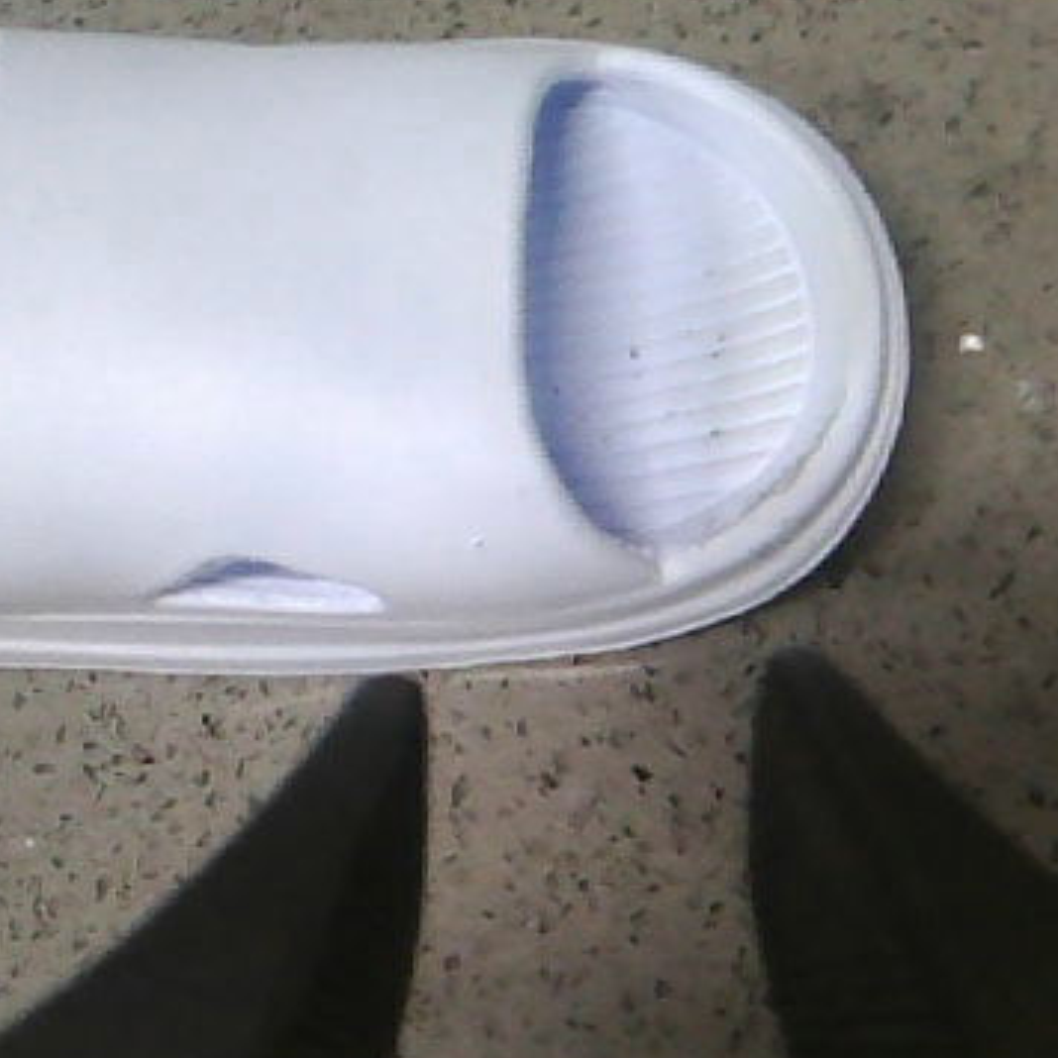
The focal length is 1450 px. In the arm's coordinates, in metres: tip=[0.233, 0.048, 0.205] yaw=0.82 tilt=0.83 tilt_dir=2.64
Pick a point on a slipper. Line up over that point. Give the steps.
Slipper: at (188, 355)
Spot straight below the gripper: (776, 882)
Error right in the picture ≈ -0.062 m
Error up in the picture ≈ 0.062 m
Picture right, in the arm's axes = (cos(yaw), sin(yaw)) = (cos(0.82), sin(0.82)) = (0.682, 0.731)
Picture up, in the arm's axes = (-sin(yaw), cos(yaw)) = (-0.731, 0.682)
Move = error right × picture right + error up × picture up = -0.062 × (0.682, 0.731) + 0.062 × (-0.731, 0.682) = (-0.088, -0.003) m
New position = tip + move = (0.233, 0.048) + (-0.088, -0.003) = (0.145, 0.045) m
Distance to move = √((-0.088)² + (-0.003)²) = 0.088 m
Lined up before the move (within 0.02 m)? 0.088 ≥ 0.02, so no
